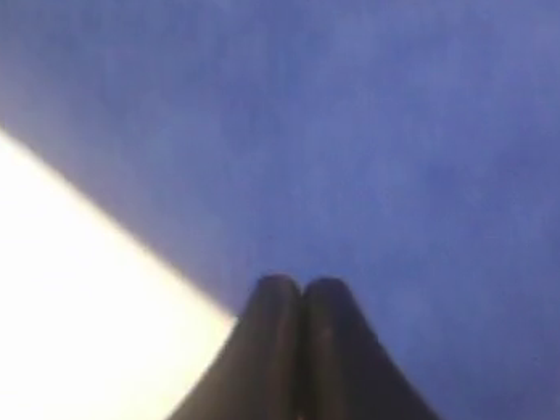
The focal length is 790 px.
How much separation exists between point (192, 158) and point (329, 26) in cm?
4.7

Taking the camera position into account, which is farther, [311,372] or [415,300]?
[415,300]

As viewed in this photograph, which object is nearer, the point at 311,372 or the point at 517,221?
the point at 311,372

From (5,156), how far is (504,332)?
0.133 m

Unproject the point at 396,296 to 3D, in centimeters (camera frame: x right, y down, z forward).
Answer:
(2.9, 2.1, 19.8)

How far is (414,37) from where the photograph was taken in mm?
186

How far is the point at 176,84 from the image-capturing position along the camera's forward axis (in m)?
0.196

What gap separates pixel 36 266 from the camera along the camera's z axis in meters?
0.211

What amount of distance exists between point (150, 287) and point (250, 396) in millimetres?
127

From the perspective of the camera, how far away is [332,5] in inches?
7.40

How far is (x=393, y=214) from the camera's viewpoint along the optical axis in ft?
0.639

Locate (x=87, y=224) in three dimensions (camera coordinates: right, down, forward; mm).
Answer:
(-49, 4, 207)

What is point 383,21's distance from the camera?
0.612ft

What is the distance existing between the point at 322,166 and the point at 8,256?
3.37 inches

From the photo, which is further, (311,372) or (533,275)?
(533,275)

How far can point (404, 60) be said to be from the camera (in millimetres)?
188

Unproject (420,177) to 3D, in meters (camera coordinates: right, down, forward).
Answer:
(0.034, -0.008, 0.192)

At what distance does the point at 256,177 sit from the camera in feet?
0.650

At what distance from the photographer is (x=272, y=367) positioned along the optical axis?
91 mm

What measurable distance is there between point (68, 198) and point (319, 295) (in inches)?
4.50

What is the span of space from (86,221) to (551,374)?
12.1 centimetres
